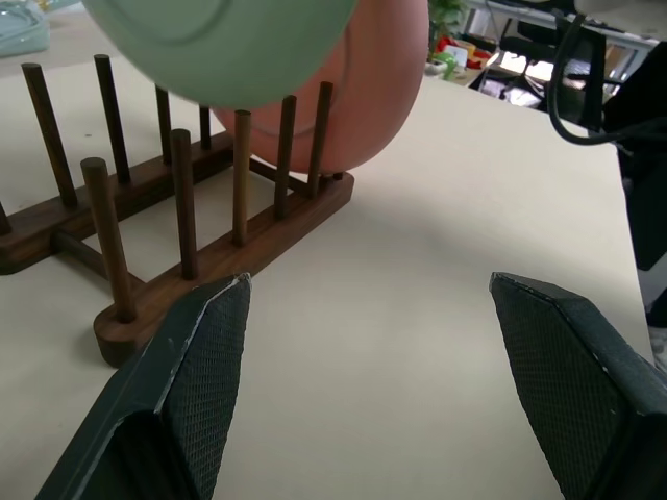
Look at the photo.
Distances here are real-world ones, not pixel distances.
* **straight-line distance pixel <48, 281> to pixel <320, 143>:** 17 centimeters.
* **pixel <177, 348> depth:** 7 centimeters.
* **pixel <133, 360> z distance from camera:** 6 centimeters.
* **measured depth of pixel <540, 397>:** 8 centimeters.
* **which nearer pixel <197, 318> vs pixel <320, 143>:** Pixel <197, 318>.
* **depth to pixel <48, 281>:** 22 centimeters.
